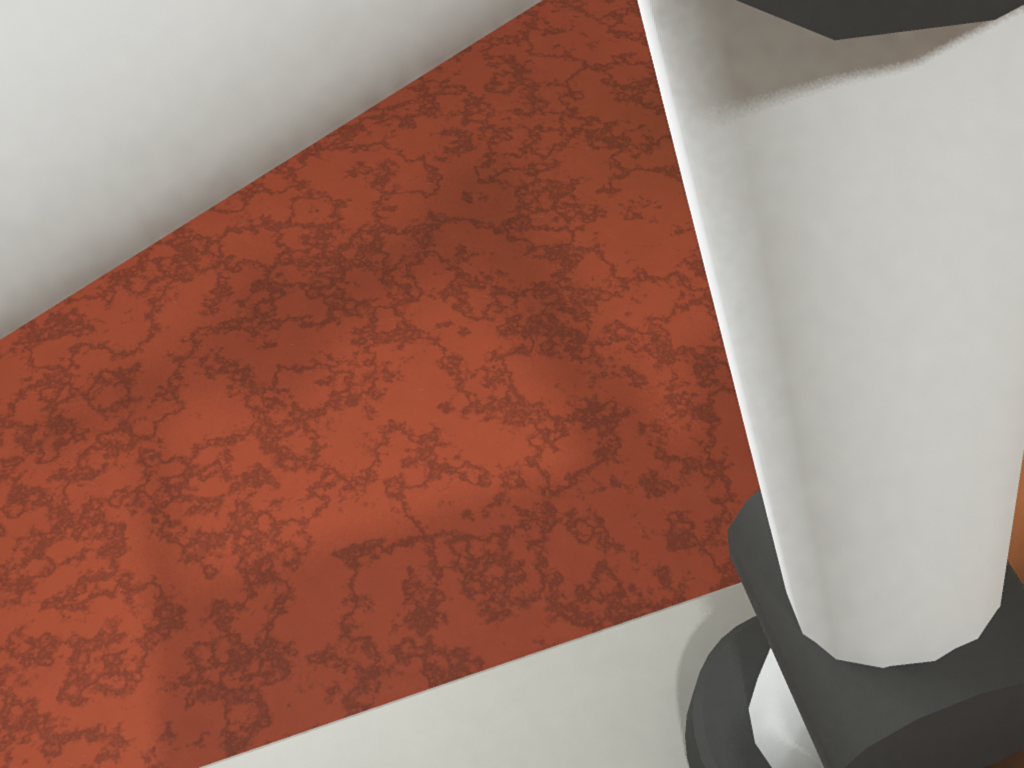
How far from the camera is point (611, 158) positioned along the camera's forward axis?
1832 millimetres

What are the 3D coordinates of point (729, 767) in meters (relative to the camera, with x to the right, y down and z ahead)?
(0.097, 0.171, 0.447)

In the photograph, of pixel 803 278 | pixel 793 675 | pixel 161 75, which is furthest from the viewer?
pixel 793 675

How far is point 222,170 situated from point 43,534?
51.39 inches

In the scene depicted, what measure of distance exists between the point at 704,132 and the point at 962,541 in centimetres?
15.2

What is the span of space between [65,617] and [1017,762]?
1.109 meters

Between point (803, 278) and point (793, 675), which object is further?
point (793, 675)

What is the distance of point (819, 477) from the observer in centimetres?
24.5

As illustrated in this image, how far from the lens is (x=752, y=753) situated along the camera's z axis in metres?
0.451

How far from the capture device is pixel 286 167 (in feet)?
5.957

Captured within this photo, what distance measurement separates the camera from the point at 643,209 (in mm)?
1737

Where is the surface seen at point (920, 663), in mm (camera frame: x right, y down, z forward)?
(133, 91, 326)

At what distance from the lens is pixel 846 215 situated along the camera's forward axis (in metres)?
0.167

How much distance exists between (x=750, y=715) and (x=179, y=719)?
0.868 meters

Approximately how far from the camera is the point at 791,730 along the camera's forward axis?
415 millimetres

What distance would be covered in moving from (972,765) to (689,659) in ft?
0.533

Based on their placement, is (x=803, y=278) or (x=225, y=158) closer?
(x=225, y=158)

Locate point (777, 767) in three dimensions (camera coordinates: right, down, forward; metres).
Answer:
(0.117, 0.169, 0.441)

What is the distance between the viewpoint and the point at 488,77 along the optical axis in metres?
2.008

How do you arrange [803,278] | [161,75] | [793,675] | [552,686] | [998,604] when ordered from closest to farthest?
[161,75]
[803,278]
[998,604]
[793,675]
[552,686]

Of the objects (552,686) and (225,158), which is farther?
(552,686)

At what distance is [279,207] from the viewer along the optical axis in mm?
1741

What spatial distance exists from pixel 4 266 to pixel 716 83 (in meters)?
0.114
